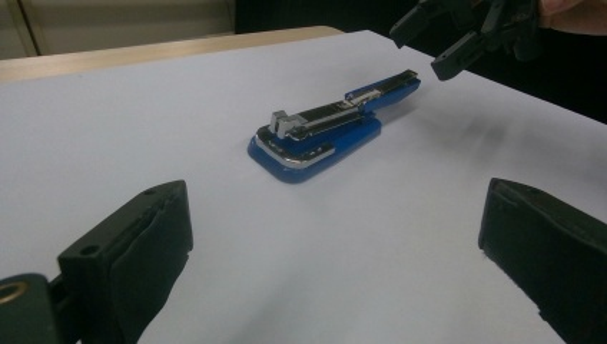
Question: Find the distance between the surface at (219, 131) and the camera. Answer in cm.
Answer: 26.0 centimeters, roughly.

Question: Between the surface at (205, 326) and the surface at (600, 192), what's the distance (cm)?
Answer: Around 37.9 centimeters, point to point.

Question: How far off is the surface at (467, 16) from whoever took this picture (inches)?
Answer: It's roughly 11.8 inches from the lens.

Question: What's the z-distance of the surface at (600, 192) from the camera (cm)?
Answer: Its depth is about 30.4 centimeters.

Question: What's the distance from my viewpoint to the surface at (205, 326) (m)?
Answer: Looks like 0.141 meters.

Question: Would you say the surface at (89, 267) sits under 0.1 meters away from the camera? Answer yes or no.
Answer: Yes.

